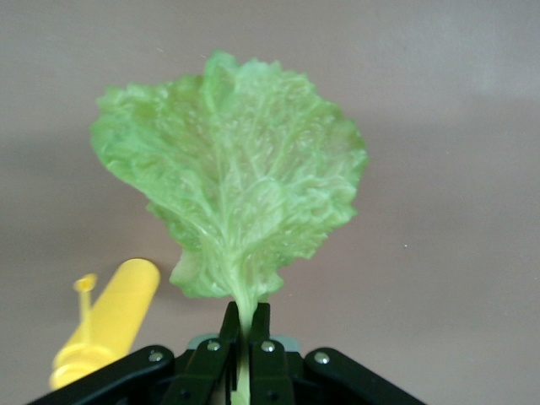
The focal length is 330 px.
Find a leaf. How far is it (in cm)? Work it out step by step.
Pixel: (236, 190)
Opposite edges: (137, 84), (316, 251)
Span in the image = √((316 − 137)² + (251 − 84)²) = 245 px
Physical span ≈ 10.4 cm
Depth = focal length × physical span / span in the image = 330 × 10.4 / 245 = 14.0 cm
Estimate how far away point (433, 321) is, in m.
0.439
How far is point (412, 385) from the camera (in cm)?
47.6
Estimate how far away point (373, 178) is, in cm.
36.3
